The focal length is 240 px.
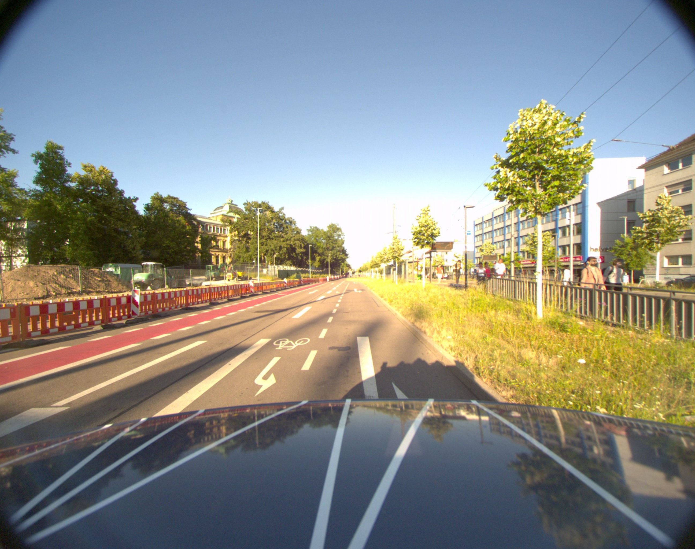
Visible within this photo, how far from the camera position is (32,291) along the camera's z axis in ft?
46.3

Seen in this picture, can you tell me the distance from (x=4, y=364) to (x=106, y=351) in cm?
168

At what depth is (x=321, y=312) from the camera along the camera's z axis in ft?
35.3

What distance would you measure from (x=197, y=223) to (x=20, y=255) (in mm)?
32682

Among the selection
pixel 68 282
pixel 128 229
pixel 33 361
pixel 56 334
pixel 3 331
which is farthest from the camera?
pixel 128 229

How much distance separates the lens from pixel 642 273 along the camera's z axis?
102ft

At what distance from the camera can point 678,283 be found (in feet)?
47.6

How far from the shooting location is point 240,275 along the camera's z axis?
136ft

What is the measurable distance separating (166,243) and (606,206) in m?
71.5

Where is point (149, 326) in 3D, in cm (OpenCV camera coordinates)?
(-751, 186, 921)

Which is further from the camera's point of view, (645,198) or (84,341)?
(645,198)

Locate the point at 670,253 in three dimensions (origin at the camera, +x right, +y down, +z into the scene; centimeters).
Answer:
(3749, -272, 2845)

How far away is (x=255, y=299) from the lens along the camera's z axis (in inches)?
719

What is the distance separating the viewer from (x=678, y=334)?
14.0 ft

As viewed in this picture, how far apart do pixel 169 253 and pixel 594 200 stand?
7078 centimetres

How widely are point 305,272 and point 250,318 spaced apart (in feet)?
180

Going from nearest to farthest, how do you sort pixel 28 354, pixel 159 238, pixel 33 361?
pixel 33 361 < pixel 28 354 < pixel 159 238

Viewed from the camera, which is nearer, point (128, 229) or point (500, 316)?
point (500, 316)

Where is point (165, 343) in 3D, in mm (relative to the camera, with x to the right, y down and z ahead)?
(-4935, 1777, 6582)

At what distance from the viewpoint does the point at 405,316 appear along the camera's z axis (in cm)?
822

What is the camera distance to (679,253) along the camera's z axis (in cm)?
2772

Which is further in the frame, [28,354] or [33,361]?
[28,354]

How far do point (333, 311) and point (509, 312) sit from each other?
6575 millimetres
